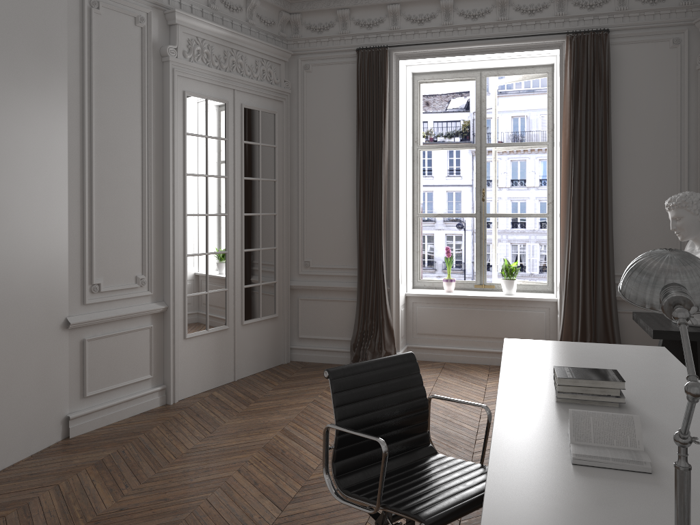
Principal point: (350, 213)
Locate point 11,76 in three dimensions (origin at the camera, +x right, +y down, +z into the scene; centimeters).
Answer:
(-205, -83, 366)

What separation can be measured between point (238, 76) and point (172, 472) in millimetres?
3338

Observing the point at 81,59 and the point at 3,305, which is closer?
the point at 3,305

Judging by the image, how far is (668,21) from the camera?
523 centimetres

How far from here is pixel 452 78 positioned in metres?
6.41

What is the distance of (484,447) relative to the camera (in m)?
2.39

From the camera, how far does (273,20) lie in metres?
5.97

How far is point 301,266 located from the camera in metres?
6.18

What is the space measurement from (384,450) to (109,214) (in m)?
3.12

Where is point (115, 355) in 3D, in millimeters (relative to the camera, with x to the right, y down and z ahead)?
(-1718, 1044, 4433)

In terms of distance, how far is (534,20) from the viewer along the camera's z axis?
5513 millimetres

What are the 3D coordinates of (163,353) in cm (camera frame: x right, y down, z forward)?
(-149, 112, 483)

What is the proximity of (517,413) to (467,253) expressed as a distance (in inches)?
274

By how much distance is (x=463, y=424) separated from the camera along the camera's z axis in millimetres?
4335

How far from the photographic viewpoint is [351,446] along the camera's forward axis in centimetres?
233

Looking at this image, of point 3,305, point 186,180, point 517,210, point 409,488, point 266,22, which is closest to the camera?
point 409,488

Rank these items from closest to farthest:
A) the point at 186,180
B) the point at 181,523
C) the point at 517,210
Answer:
the point at 181,523, the point at 186,180, the point at 517,210

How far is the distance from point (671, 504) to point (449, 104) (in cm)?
804

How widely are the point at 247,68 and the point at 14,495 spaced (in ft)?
12.4

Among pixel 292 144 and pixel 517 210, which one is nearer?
pixel 292 144

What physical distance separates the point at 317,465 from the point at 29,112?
2821 millimetres

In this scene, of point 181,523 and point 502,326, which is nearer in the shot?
point 181,523

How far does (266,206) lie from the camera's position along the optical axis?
19.2 ft
